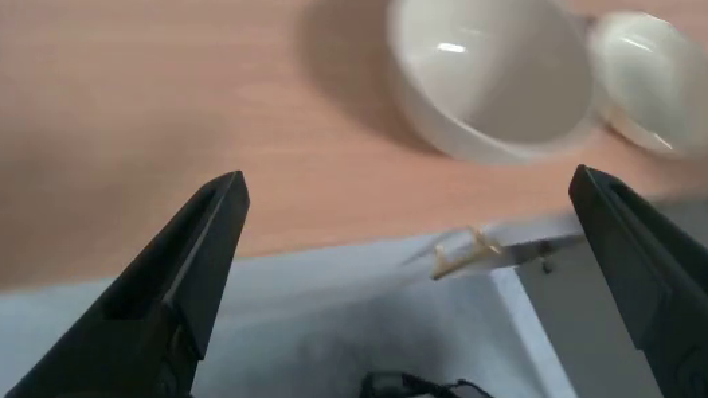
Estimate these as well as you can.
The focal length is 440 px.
The Euclidean distance from the point at [230, 369] to the bowl at [496, 77] measures 80.3 centimetres.
From the dish at [661, 80] to the point at [676, 104] it is 2.5 centimetres.
Comparing how far the bowl at [496, 77] and the dish at [661, 80] are from the camera, the farther is the dish.
The z-distance from the camera to the point at [61, 273] is 18.5 centimetres.
The camera is separated from the point at [509, 174] by 27.0 centimetres.
